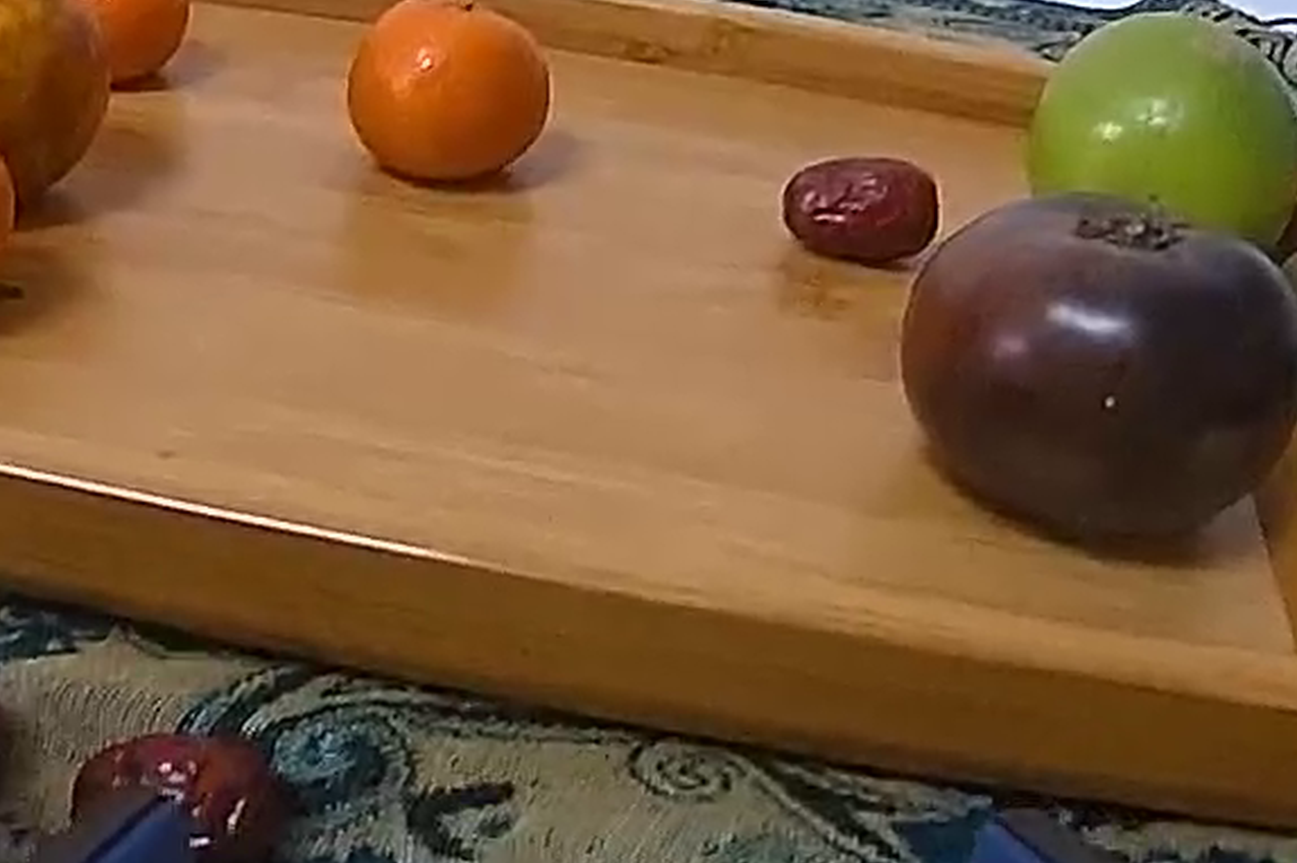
gripper opening for the dark purple fruit at (x=1101, y=360) (inches) = 2.5
proximity winner the wrinkled dark-red date at (x=236, y=798) vs the green apple = wrinkled dark-red date
the dark purple fruit at (x=1101, y=360) → the wrinkled dark-red date at (x=236, y=798) length (inches) = 5.4
